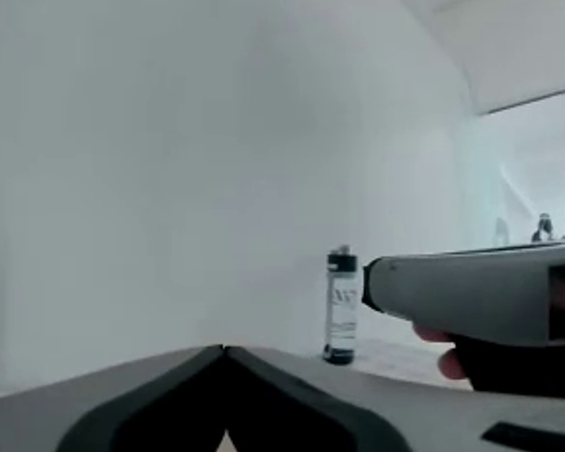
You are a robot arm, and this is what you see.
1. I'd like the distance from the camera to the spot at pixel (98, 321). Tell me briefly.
The depth is 400 mm.
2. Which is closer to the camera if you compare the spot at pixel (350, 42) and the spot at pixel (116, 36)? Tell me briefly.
Looks like the spot at pixel (116, 36).
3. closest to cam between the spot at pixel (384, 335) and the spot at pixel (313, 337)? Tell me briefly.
Going with the spot at pixel (313, 337).
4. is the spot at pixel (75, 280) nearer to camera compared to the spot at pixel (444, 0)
Yes
